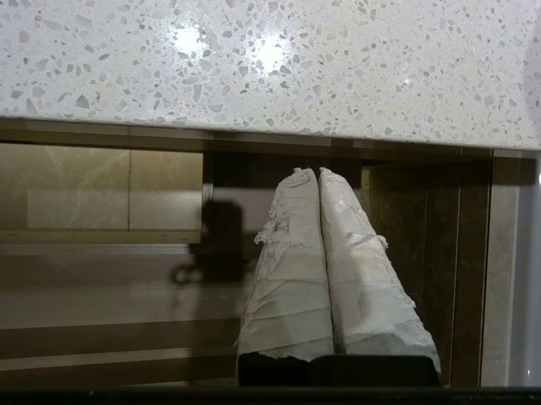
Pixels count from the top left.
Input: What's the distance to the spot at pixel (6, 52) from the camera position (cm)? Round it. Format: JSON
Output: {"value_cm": 15}
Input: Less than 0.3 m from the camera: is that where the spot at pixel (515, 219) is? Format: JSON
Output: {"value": false}
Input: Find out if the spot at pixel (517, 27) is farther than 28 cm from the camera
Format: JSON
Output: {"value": false}
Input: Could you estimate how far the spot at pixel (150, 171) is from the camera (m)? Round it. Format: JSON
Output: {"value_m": 0.95}
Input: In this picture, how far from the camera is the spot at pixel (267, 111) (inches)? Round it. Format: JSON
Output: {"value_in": 7}
